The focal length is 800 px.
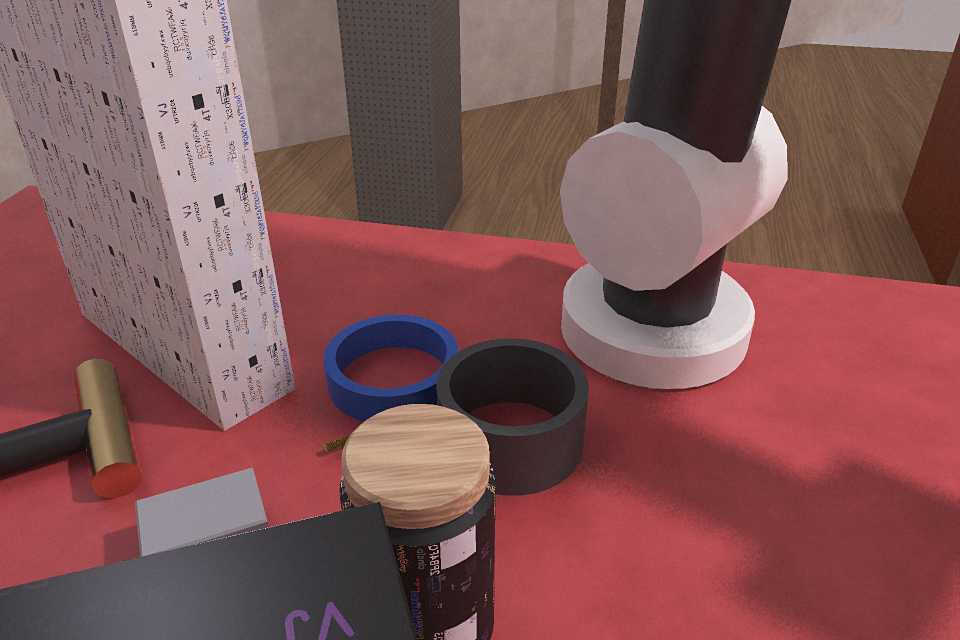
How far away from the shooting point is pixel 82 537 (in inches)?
17.60

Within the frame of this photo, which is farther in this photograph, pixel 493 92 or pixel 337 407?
pixel 493 92

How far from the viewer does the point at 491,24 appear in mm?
3388

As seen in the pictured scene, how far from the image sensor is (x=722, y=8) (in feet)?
1.39

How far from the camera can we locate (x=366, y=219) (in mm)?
2615

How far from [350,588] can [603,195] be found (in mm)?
369

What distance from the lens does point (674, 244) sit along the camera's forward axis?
0.48 m

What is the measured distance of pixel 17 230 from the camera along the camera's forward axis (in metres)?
0.74

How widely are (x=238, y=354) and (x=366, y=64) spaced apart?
77.79 inches

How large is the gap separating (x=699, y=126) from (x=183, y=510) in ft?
1.18

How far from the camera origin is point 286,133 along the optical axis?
10.471ft

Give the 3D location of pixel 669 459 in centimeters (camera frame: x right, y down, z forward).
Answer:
(11.8, 8.7, 49.5)

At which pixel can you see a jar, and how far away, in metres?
(431, 512), 0.308 metres

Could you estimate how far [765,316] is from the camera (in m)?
0.62

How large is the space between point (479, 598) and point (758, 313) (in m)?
0.37

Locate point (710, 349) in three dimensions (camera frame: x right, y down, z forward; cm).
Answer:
(15.4, 2.0, 53.3)

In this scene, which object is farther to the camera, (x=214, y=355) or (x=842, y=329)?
(x=842, y=329)

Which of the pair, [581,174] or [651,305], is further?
[651,305]
